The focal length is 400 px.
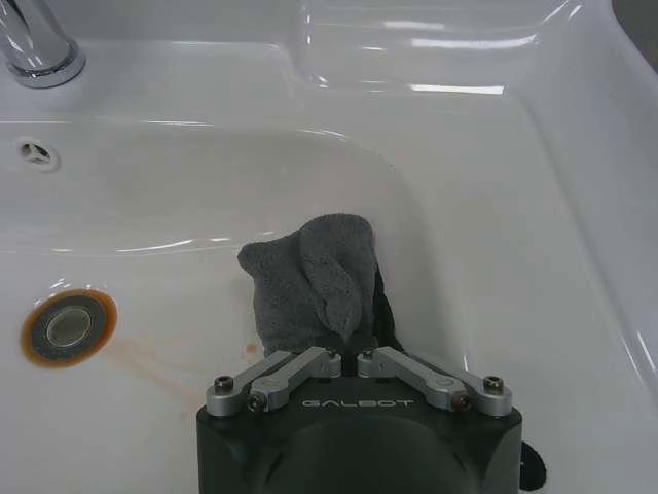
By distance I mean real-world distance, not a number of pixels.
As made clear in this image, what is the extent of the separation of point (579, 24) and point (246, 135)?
24.5 centimetres

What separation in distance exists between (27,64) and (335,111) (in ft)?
0.730

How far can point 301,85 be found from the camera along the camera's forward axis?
29.9 cm

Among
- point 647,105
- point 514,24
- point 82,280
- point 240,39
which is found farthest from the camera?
point 82,280

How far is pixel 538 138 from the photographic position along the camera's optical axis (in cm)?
26.7

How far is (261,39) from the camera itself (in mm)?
313

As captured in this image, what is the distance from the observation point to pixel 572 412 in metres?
0.177

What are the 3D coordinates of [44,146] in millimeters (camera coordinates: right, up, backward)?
(-200, 74, -282)

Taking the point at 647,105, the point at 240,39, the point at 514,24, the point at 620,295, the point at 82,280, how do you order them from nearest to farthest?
the point at 620,295
the point at 647,105
the point at 514,24
the point at 240,39
the point at 82,280

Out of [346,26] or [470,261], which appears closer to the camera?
[470,261]

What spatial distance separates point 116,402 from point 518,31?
0.400 meters

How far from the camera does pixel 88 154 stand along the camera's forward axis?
28.8 cm

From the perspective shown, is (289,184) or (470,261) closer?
(470,261)

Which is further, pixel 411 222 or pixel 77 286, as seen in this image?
pixel 77 286

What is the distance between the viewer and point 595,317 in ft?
0.661

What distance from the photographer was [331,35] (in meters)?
0.297

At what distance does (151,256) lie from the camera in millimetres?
336

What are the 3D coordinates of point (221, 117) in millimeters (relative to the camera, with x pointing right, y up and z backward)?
(-72, 93, -279)

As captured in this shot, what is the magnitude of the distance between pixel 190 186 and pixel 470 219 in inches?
7.99

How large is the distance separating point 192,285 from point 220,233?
4.9 cm

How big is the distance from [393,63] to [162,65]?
0.576 feet

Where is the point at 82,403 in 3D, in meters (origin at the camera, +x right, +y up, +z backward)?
(-0.177, -0.112, -0.290)

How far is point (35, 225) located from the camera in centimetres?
33.0
